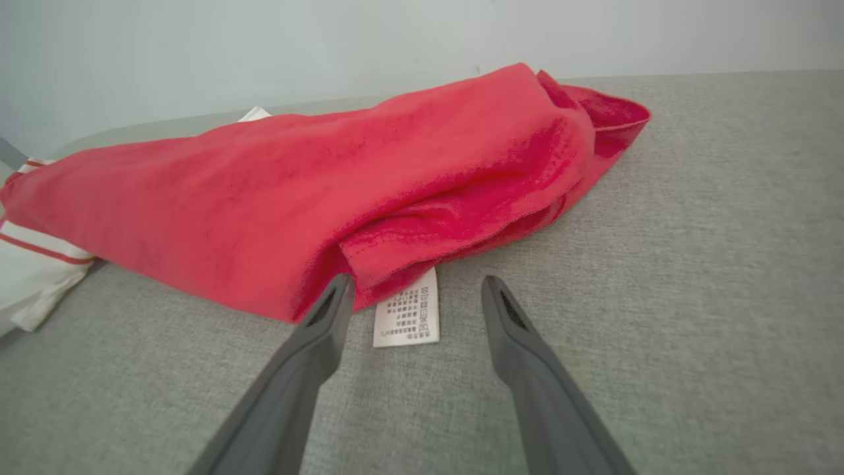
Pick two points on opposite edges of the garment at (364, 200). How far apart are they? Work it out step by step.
Physical size ≈ 27.4 cm
Edges: (95, 255), (624, 149)
Size in pixels = √((624 − 95)² + (255 − 149)²) = 540 px
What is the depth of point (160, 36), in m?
0.567
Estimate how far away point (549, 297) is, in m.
0.129
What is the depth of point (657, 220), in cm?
14.3
